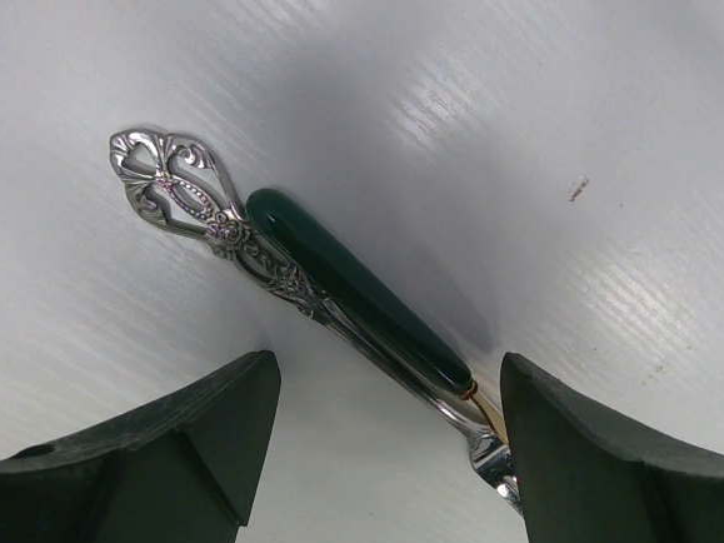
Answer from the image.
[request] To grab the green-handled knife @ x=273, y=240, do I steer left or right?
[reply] left
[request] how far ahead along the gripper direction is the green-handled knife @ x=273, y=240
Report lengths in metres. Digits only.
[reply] 0.011
